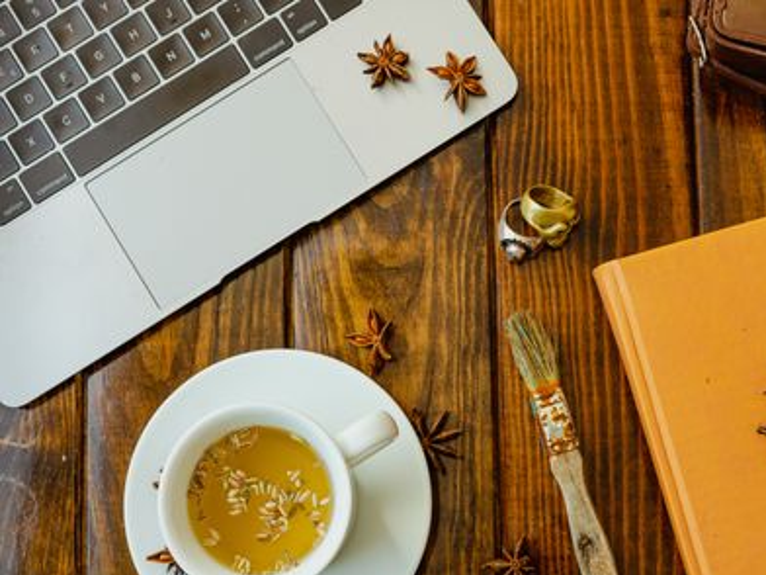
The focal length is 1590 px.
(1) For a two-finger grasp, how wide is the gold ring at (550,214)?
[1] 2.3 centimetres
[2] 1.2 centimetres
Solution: 1
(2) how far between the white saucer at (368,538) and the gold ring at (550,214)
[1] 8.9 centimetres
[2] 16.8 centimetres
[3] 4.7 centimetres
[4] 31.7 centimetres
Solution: 2
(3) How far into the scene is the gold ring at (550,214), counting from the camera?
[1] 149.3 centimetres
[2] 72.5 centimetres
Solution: 2
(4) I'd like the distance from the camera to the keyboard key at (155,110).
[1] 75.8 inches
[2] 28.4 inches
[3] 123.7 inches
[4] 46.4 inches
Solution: 2
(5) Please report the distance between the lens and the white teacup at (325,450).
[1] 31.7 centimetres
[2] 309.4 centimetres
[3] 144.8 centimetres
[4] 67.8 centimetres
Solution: 4
